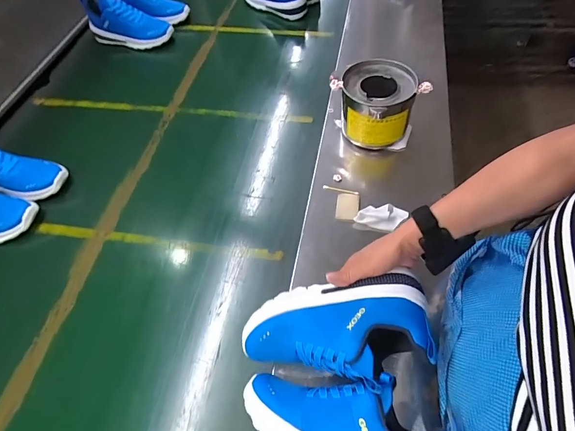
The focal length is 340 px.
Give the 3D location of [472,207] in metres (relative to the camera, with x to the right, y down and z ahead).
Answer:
(0.206, -0.008, 0.362)

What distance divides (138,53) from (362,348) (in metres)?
1.010

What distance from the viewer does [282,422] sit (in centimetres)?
36.4

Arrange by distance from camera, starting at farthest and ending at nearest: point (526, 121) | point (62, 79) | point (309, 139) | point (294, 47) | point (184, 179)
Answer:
1. point (526, 121)
2. point (62, 79)
3. point (294, 47)
4. point (309, 139)
5. point (184, 179)

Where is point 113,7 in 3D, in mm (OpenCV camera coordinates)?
(-447, -539, 933)

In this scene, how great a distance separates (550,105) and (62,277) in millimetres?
1932

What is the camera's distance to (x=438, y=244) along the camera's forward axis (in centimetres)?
40.3

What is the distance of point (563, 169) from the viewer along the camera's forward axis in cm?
30.8

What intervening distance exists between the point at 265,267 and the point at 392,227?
23.2 centimetres

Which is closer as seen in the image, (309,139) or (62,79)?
(309,139)

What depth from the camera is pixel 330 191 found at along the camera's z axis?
0.634m

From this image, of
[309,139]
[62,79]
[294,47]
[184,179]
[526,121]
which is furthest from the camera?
[526,121]

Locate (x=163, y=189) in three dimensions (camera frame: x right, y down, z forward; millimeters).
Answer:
(-235, -50, 685)

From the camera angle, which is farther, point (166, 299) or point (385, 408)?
point (166, 299)

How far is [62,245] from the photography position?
0.674 metres

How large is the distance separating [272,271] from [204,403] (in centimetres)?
21.8

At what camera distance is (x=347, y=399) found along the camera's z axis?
0.362m

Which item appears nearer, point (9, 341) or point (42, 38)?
point (9, 341)

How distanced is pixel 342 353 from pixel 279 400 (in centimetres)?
9.0

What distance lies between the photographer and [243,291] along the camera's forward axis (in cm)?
58.8

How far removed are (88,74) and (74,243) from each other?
72.4cm

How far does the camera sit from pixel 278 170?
722 mm

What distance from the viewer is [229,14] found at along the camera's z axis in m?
1.045
